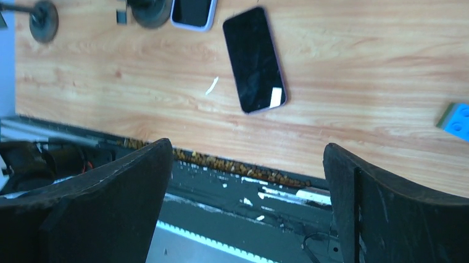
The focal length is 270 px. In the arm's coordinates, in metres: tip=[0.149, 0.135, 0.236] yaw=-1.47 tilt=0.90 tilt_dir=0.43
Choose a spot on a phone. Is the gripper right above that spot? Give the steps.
Phone: at (260, 85)
Spot straight below the gripper: (317, 120)
Error right in the picture ≈ -0.078 m
Error up in the picture ≈ 0.047 m
Picture right, in the arm's axes = (cos(yaw), sin(yaw)) = (cos(-1.47), sin(-1.47)) = (0.101, -0.995)
Picture up, in the arm's axes = (-sin(yaw), cos(yaw)) = (0.995, 0.101)
Move = error right × picture right + error up × picture up = -0.078 × (0.101, -0.995) + 0.047 × (0.995, 0.101) = (0.039, 0.082) m
New position = tip + move = (0.149, 0.135) + (0.039, 0.082) = (0.188, 0.217) m
Distance to move = √(0.039² + 0.082²) = 0.091 m
Lined up (within 0.02 m)? 0.091 ≥ 0.02, so no
